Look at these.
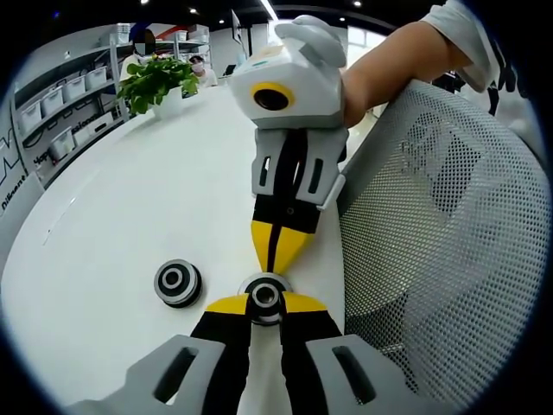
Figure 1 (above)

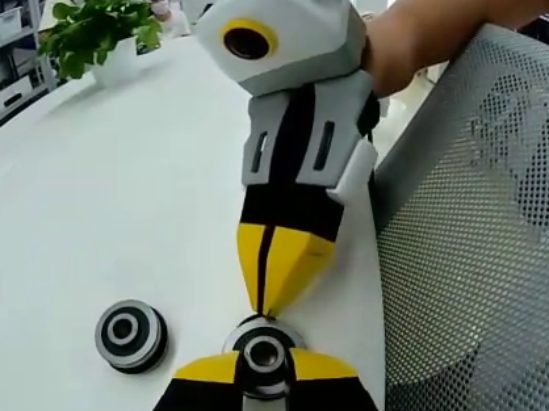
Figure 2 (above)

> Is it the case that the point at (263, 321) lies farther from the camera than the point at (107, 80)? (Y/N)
N.
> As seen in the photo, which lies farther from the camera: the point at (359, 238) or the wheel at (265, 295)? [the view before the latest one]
The point at (359, 238).
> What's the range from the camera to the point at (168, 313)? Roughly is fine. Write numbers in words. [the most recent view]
Fifteen centimetres.
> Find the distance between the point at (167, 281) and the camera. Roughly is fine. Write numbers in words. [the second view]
Seventeen centimetres.
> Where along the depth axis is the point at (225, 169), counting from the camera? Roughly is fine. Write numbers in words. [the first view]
Twenty-eight centimetres.
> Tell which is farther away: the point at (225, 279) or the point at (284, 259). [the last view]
The point at (225, 279).
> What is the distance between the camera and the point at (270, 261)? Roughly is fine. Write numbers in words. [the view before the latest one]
Fifteen centimetres.
